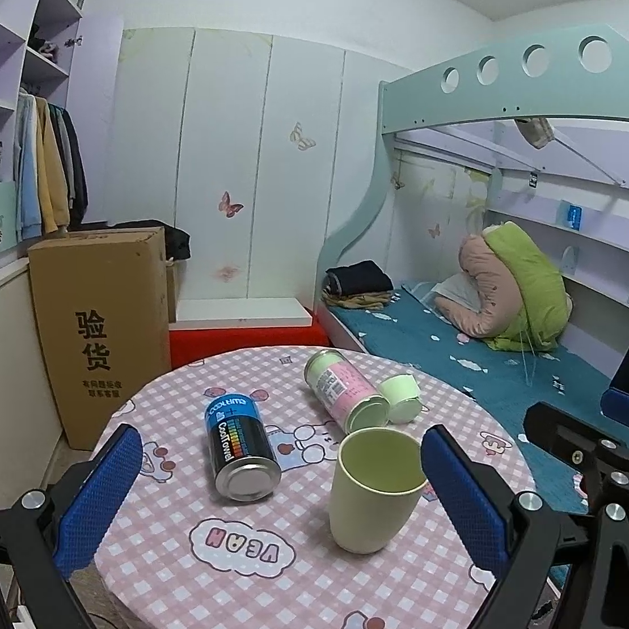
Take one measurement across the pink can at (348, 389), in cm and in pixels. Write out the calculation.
Real size ≈ 6.3 cm
Edge pixels: (326, 409), (364, 377)
Size in the image = √((364 − 326)² + (409 − 377)²) = 50 px
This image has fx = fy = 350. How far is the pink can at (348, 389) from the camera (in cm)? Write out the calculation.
Distance from the camera = focal length × real size ÷ size in the image = 350 × 6.3 ÷ 50 = 44.1 cm
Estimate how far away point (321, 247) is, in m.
1.881
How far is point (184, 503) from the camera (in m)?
0.320
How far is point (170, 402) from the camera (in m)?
0.481
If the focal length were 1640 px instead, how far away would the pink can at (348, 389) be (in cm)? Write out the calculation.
Distance from the camera = focal length × real size ÷ size in the image = 1640 × 6.3 ÷ 50 = 206.6 cm
